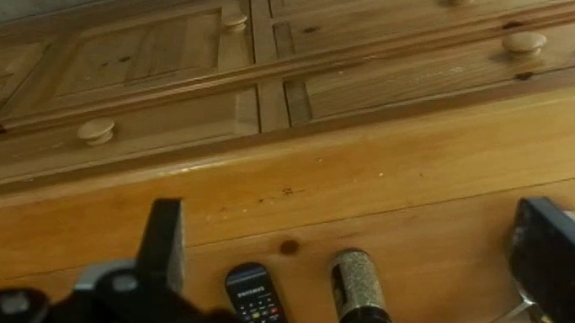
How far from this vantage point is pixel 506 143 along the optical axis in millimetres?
541

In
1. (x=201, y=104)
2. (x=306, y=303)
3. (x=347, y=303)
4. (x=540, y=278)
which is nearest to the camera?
(x=540, y=278)

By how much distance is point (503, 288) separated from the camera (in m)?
0.62

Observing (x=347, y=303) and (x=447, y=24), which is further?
(x=447, y=24)

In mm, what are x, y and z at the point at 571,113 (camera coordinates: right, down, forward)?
(233, -40, 533)

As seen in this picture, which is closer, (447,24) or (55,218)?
(55,218)

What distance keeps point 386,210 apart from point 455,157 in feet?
0.25

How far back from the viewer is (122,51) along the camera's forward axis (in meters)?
0.98

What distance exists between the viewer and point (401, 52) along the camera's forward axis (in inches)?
29.23

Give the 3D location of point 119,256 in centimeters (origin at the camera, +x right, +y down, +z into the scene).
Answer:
(-15.7, 8.8, 56.7)

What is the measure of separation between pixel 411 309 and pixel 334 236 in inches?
4.69

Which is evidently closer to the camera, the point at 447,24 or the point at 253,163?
the point at 253,163

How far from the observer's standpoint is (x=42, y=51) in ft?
3.49

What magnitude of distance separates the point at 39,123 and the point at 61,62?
9.62 inches

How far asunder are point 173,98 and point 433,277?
1.221 feet

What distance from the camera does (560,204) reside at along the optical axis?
1.888ft

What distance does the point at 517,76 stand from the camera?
2.094 ft

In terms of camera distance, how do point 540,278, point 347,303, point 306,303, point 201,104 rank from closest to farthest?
point 540,278 < point 347,303 < point 306,303 < point 201,104

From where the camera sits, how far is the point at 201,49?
91.0 cm

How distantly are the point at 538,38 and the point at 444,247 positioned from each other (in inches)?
10.72

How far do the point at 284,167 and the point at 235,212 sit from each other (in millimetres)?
62

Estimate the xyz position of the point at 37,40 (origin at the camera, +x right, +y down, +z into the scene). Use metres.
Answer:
(-0.476, -0.230, 1.134)

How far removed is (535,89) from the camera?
538 millimetres
